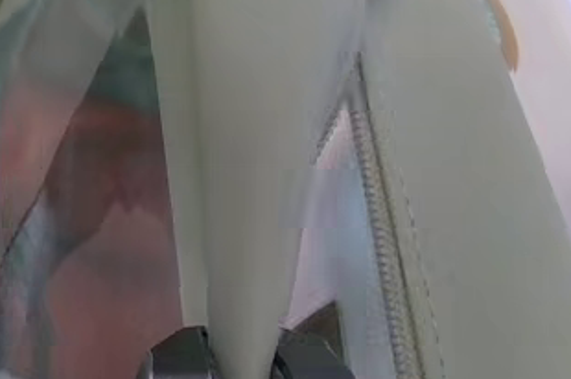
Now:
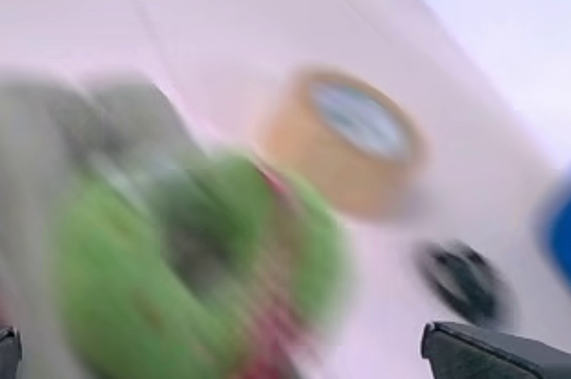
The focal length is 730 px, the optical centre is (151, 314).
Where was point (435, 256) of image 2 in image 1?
hidden
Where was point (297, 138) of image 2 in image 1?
hidden
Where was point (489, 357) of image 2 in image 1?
on the gripper
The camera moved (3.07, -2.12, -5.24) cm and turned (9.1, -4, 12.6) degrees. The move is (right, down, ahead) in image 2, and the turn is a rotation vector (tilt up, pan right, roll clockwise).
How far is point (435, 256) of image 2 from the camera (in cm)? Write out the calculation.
Same point in image 1: hidden, so can't triangulate
Depth by eye ~ 47.7 cm
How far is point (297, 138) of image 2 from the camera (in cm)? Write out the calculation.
Same point in image 1: hidden, so can't triangulate
Depth by eye ~ 46.1 cm
